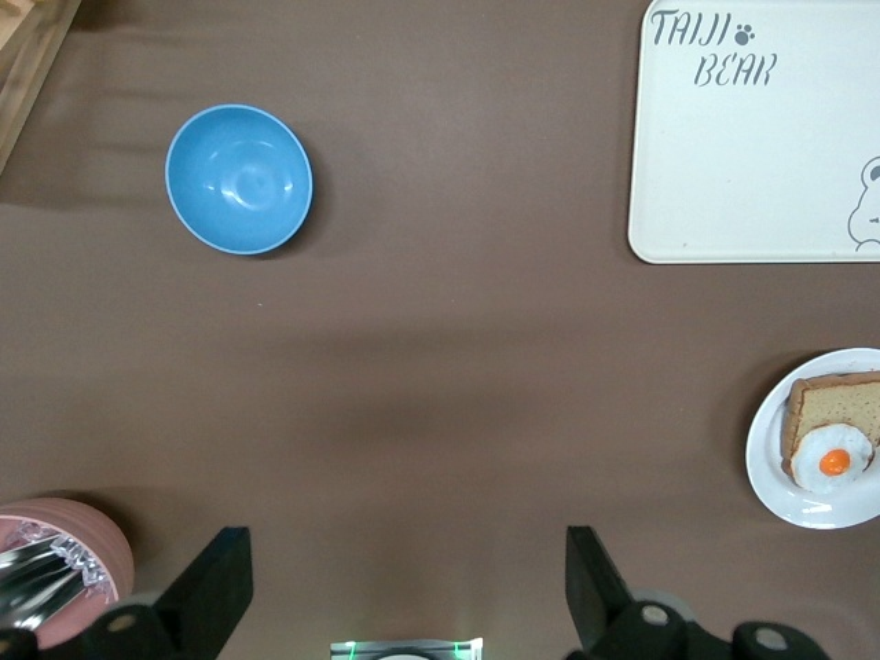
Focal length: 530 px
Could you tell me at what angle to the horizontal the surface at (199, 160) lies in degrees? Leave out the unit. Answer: 48
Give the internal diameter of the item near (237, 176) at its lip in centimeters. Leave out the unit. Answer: 12.3
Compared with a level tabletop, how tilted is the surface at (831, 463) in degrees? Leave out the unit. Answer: 8
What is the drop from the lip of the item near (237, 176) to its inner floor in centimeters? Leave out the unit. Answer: 4.0
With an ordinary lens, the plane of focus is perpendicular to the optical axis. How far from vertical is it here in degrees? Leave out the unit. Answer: 77
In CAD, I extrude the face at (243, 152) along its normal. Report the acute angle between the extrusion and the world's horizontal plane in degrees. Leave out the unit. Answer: 69
